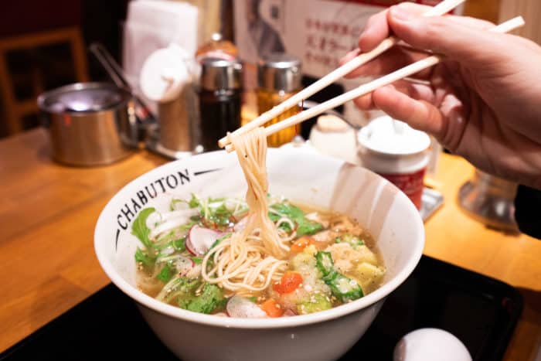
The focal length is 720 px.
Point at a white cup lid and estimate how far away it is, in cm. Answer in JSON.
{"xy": [392, 137], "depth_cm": 62.5}
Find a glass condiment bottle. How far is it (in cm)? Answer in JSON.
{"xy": [278, 90], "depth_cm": 69.2}
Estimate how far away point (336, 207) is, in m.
0.586
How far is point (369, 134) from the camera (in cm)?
64.0
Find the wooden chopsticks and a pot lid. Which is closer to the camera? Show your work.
Wooden chopsticks: pixel (374, 86), depth ≈ 52.2 cm
Pot lid: pixel (83, 97), depth ≈ 77.2 cm
Compare the depths: 52.2 < 77.2
Answer: wooden chopsticks
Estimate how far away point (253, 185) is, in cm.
54.2
